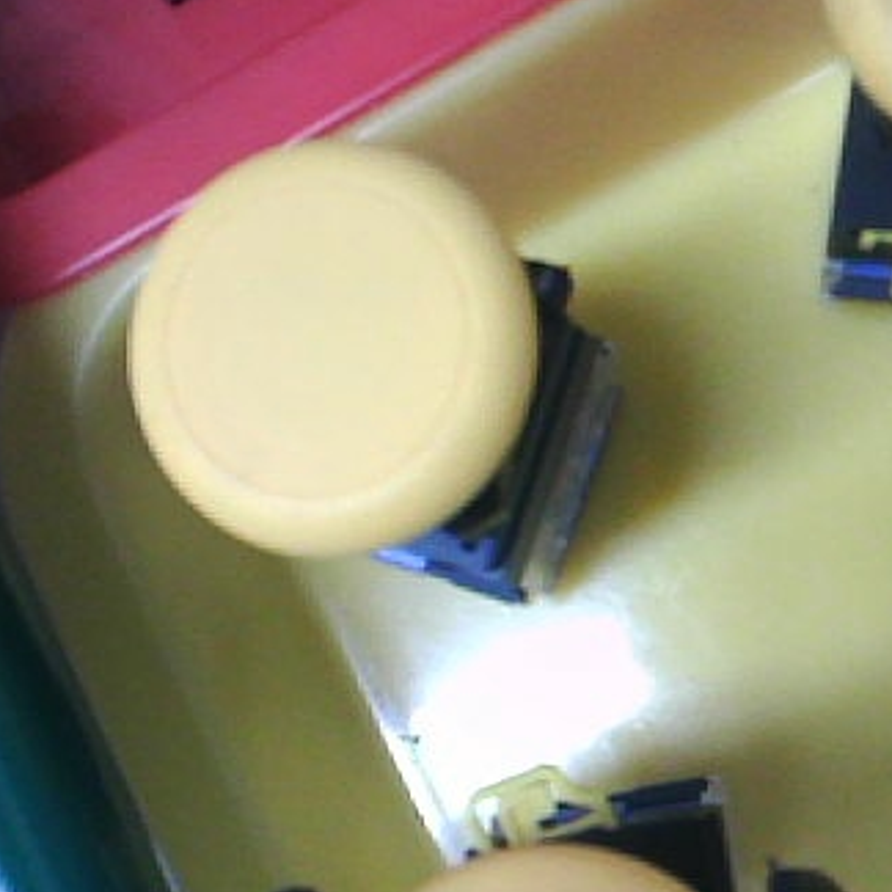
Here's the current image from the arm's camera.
Query: Scanning sideways across the image, starting from which edge, right or left, would the yellow tray located at <835, 491> turn up sooner?
Result: Right
Query: Suppose a half-photo thumbnail must exclude the part of the yellow tray located at <835, 491>. Which half, left or right, should it show?
Result: Left
